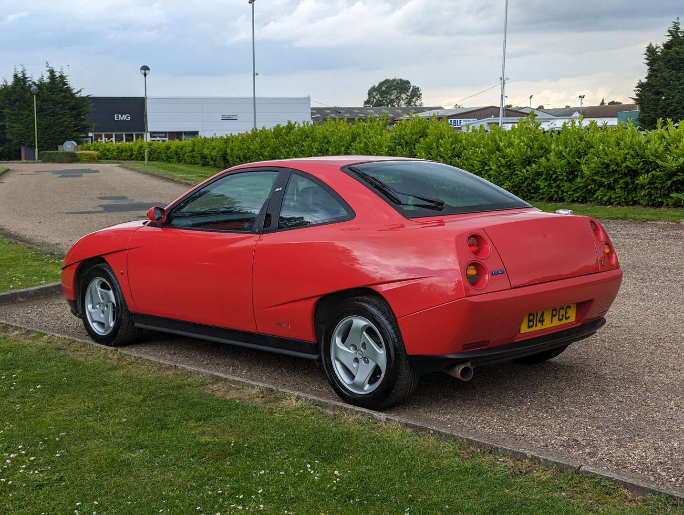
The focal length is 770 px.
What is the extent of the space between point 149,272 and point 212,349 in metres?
0.87

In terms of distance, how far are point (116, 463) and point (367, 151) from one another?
15562 millimetres

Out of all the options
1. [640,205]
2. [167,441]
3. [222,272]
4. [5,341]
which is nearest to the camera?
[167,441]

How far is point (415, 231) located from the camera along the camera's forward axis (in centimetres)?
441

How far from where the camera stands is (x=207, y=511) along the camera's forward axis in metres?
3.34

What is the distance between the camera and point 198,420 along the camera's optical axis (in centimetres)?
448

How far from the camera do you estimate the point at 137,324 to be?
6.25 metres

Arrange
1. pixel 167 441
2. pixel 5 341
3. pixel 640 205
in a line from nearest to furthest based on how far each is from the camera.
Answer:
pixel 167 441, pixel 5 341, pixel 640 205

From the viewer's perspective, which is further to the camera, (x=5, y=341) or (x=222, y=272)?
(x=5, y=341)

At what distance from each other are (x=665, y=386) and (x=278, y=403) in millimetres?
2528

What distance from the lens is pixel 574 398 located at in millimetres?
4828

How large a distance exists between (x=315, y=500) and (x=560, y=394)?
2150 mm

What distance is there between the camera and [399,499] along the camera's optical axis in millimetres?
3408

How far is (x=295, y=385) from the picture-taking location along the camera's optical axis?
5309mm

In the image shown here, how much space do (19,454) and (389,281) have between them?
217 centimetres

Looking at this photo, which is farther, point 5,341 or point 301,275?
point 5,341

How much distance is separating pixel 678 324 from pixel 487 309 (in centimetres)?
340

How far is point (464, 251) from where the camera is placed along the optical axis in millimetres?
4164

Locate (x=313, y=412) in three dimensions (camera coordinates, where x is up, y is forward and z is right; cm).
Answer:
(-92, 456, -17)

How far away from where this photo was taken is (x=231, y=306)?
5.34 m

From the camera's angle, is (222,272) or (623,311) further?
(623,311)

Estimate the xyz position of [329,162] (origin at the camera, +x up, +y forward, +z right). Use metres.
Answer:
(0.65, 5.29, -0.08)

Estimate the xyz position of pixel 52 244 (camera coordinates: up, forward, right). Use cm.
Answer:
(21, 1247, -469)
